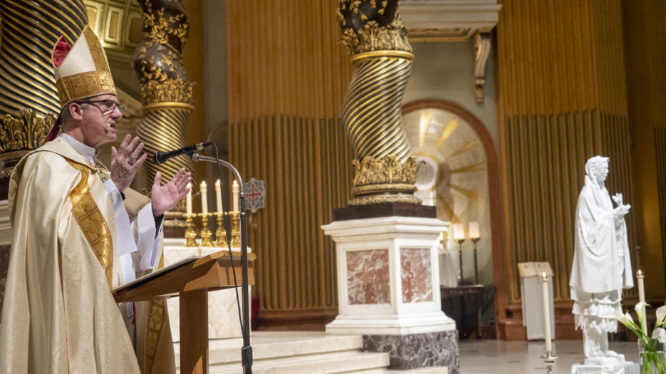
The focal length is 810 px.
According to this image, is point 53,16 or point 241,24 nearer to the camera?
point 53,16

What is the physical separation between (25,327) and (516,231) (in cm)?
981

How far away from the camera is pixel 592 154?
11.6 m

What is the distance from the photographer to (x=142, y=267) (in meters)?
3.19

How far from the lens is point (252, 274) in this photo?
3.29 meters

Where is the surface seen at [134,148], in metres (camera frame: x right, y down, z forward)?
(-0.71, -0.14, 2.90)

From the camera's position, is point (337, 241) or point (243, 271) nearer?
point (243, 271)

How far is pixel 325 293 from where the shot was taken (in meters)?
10.8

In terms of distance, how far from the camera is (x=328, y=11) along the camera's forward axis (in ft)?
37.0

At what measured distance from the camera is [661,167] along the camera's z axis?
1285 cm

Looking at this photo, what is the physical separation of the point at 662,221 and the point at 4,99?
10918 millimetres

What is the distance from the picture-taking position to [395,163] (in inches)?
254

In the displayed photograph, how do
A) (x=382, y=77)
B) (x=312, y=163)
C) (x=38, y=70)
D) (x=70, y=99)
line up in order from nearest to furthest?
(x=70, y=99) < (x=38, y=70) < (x=382, y=77) < (x=312, y=163)

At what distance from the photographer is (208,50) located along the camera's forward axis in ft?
42.0

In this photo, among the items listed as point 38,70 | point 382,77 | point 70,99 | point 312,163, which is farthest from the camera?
point 312,163

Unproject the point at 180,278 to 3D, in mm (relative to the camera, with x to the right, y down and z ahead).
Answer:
(-502, 300, 2672)

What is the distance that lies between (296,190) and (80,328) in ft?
27.1

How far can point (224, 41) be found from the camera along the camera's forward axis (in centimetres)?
1259

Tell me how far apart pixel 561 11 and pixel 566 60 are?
2.42 ft

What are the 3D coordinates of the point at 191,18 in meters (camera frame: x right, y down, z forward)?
(-2.21, -2.62, 12.64)

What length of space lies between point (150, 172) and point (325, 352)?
2.50 m

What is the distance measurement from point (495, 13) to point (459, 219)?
3.08 metres
